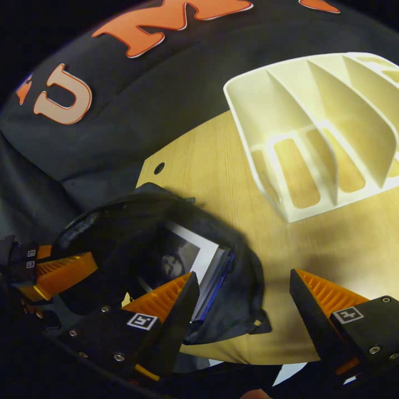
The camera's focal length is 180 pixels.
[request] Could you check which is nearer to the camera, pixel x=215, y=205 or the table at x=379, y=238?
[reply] The nearer one is the table at x=379, y=238.
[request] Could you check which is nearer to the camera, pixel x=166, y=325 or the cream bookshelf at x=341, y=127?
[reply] The nearer one is pixel x=166, y=325.
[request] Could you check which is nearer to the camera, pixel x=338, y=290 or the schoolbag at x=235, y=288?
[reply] The nearer one is pixel x=338, y=290.
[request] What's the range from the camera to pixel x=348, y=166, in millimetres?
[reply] Pixel x=348, y=166 sits about 212 mm away.
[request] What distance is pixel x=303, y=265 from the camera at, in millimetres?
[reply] 208 mm from the camera.
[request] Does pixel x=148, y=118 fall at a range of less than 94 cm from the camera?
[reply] yes
